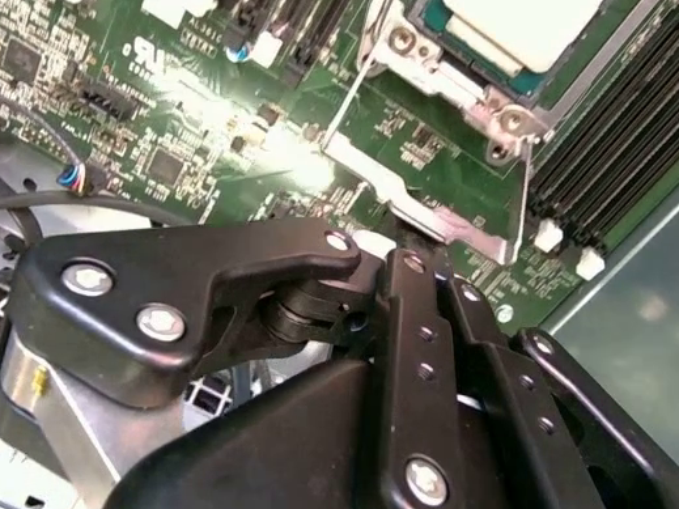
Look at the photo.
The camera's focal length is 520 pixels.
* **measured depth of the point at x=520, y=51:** 163 millimeters.
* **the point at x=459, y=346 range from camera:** 108 millimeters.
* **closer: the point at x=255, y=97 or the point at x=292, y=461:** The point at x=292, y=461.
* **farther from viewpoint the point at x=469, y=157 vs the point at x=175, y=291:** The point at x=469, y=157.
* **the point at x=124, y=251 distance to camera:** 81 millimeters.
